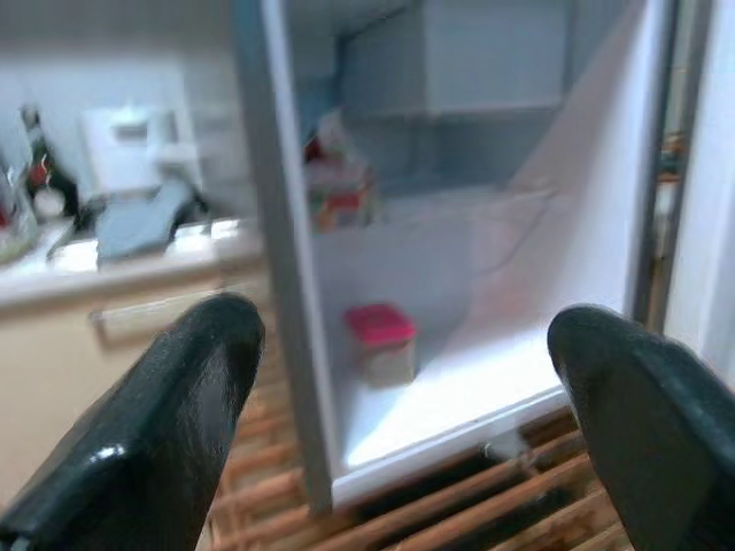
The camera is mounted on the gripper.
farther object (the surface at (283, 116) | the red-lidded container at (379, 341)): The red-lidded container at (379, 341).
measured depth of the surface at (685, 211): 17 in.
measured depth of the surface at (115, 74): 33 in.
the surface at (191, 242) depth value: 28 in.
